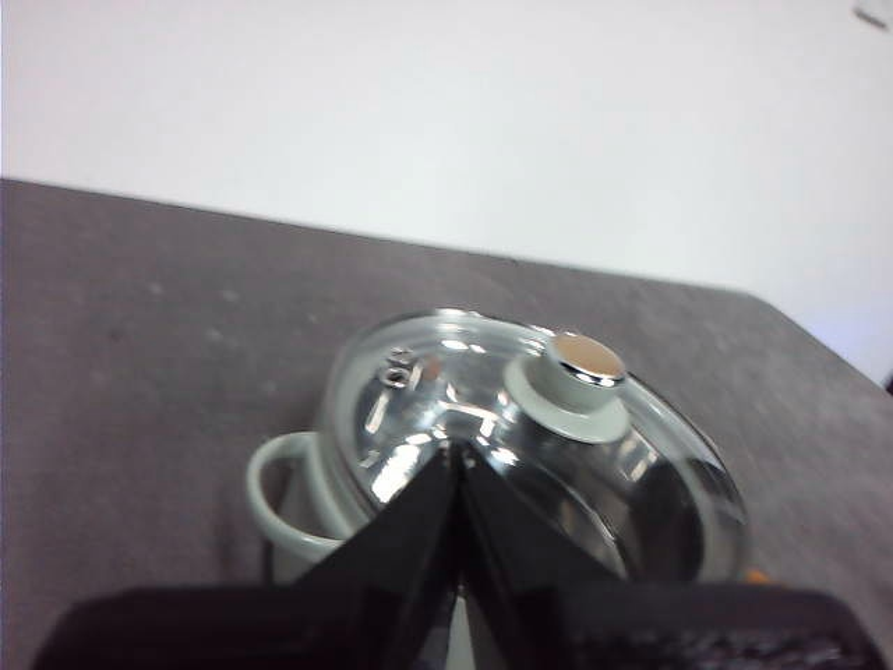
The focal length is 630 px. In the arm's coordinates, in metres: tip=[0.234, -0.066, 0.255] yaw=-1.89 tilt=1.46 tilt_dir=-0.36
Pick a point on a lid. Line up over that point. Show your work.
Lid: pixel (583, 440)
Going straight down, the gripper lands: below the picture
Gap right in the picture: about 0.092 m
Gap up in the picture: about 0.146 m
Picture right, in the arm's axes = (cos(yaw), sin(yaw)) = (cos(-1.89), sin(-1.89)) = (-0.314, -0.949)
Picture up, in the arm's axes = (-sin(yaw), cos(yaw)) = (0.949, -0.314)
Move = gap right * picture right + gap up * picture up = 0.092 * (-0.314, -0.949) + 0.146 * (0.949, -0.314) = (0.110, -0.133) m
New position = tip + move = (0.234, -0.066) + (0.110, -0.133) = (0.344, -0.199) m
Distance to move = sqrt(0.110^2 + (-0.133)^2) = 0.173 m
Lined up already (within 0.02 m)? 0.173 >= 0.02, so no
